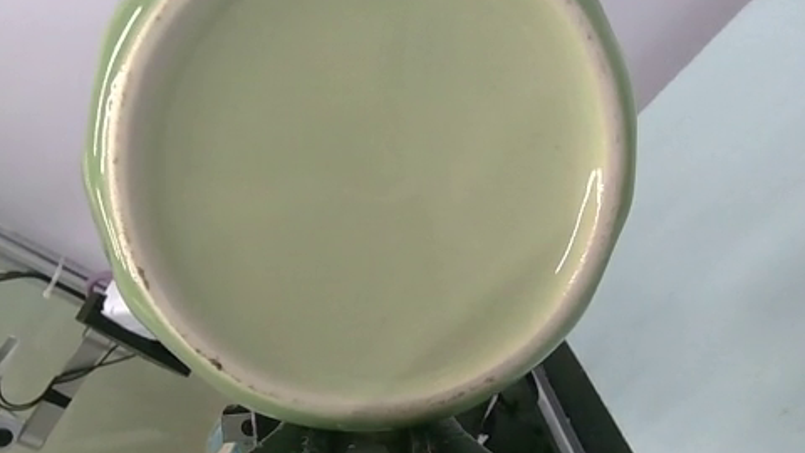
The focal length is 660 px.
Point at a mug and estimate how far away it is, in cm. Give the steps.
Position in the image: (359, 146)
Edge pixels: (84, 169), (633, 169)
Apparent size = 633 − 84 = 549 px
Real size ≈ 7.7 cm
Depth = focal length × real size / apparent size = 660 × 7.7 / 549 = 9.3 cm
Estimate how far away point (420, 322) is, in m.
0.097
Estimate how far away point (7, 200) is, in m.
0.682
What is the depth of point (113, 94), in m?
0.085
